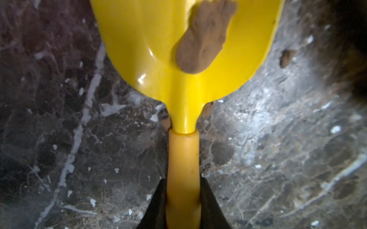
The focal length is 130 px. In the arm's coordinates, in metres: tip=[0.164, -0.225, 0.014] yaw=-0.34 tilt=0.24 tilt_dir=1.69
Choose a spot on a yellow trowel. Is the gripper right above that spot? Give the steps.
Yellow trowel: at (154, 49)
Spot straight below the gripper: (180, 183)
Error right in the picture: about -0.012 m
Error up in the picture: about 0.085 m
Picture right, in the arm's axes = (cos(yaw), sin(yaw)) = (cos(-0.34), sin(-0.34)) = (0.943, -0.333)
Picture up, in the arm's axes = (-sin(yaw), cos(yaw)) = (0.333, 0.943)
Move = error right * picture right + error up * picture up = -0.012 * (0.943, -0.333) + 0.085 * (0.333, 0.943) = (0.017, 0.084) m
Target = tip + move = (0.164, -0.225) + (0.017, 0.084) = (0.181, -0.141) m
Length of the move = sqrt(0.017^2 + 0.084^2) = 0.086 m
Lined up (within 0.02 m)? 0.086 >= 0.02, so no
